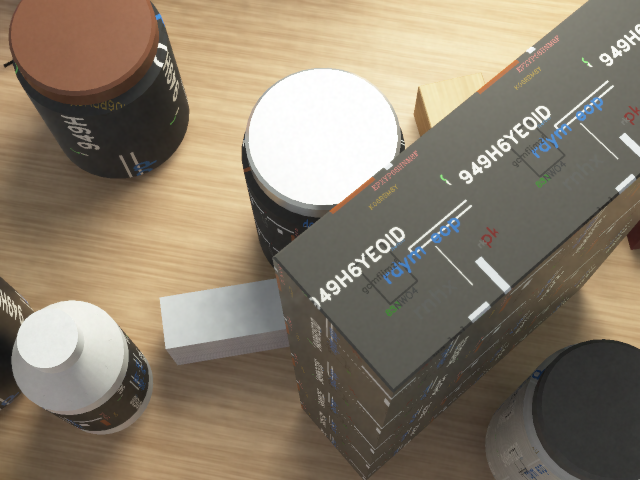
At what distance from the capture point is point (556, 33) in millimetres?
338

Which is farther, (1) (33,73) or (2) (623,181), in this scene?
(1) (33,73)

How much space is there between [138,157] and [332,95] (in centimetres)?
16.5

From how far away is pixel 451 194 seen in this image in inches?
12.58

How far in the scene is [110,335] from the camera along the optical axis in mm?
514

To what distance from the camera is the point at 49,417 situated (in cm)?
59.6

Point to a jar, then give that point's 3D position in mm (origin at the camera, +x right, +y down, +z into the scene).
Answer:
[102,81], at (-119, -87, 538)

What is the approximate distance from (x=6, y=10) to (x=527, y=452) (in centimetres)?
46.7

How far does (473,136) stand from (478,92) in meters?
0.02

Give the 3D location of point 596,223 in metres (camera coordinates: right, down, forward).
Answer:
(0.096, -0.006, 0.342)

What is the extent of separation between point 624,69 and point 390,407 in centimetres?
13.9

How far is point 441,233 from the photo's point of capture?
0.32 metres

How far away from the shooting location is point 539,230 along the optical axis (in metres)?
0.32

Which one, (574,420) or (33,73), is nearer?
(574,420)

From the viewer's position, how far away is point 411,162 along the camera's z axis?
323 millimetres

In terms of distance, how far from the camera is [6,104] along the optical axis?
665 mm

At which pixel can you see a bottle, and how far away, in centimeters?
[82, 367], 49.6 centimeters

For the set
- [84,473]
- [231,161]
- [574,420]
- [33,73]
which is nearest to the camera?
[574,420]

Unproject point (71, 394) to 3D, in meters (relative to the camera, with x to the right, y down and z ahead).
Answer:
(-0.127, 0.079, 0.502)
